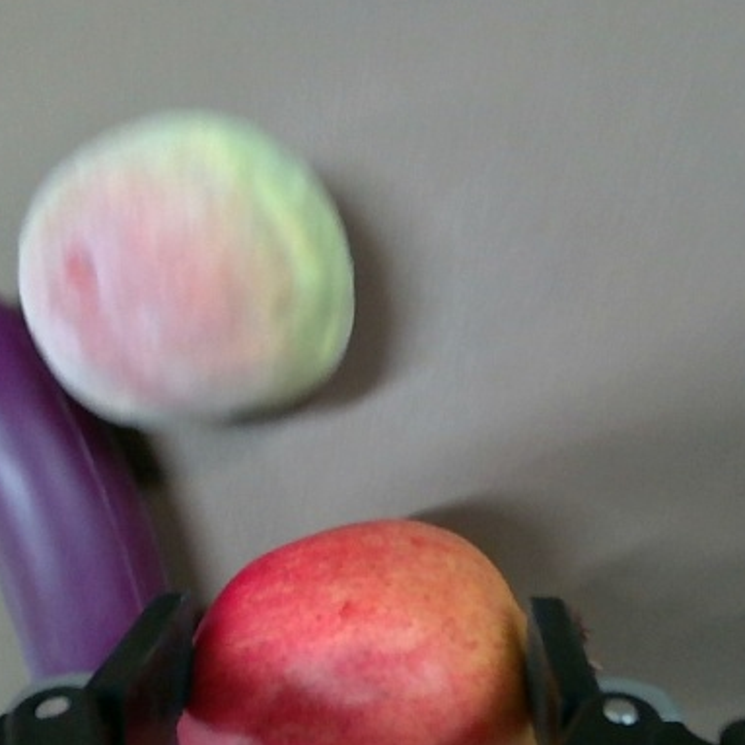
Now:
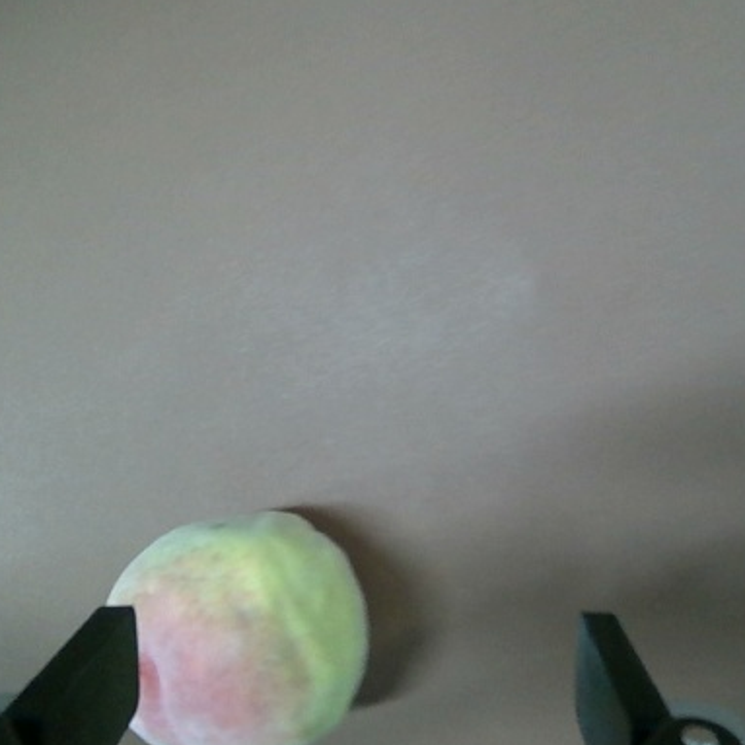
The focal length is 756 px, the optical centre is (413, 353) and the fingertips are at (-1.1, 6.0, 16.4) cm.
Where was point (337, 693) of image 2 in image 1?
[325, 308]
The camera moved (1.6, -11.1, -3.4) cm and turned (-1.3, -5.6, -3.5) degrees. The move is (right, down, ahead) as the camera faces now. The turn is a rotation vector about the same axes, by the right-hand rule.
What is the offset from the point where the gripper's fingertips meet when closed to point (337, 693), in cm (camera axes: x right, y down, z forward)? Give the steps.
Match in image 1: (325, 308)
Lens distortion: small
Corrected for the turn = (325, 308) rotated by (1.3, 5.6, 3.5) degrees = (403, 288)
Disparity in y = 288 − 693 = -405 px
Pixels from centre = 288 − 353 = -65 px
Depth = (focal length × move down − pixels from centre × move ahead) ÷ disparity = (756 × (-11.1) − (-65) × (-3.4)) ÷ (-405) = (-8391.6 − 221) ÷ (-405) = -8612.6 ÷ (-405) = 21.3 cm
Right of the camera = (x − centre x) × depth ÷ focal length = (337 − 413) × 21.3 ÷ 756 = -2.1 cm
Down from the camera = (y − centre y) × depth ÷ focal length = (693 − 353) × 21.3 ÷ 756 = 9.6 cm
Offset = (right, down, depth) − fingertips = (-2.1, 9.6, 21.3) − (-1.1, 6.0, 16.4) = (-1.0, 3.6, 4.9) cm
Between the fingers? no
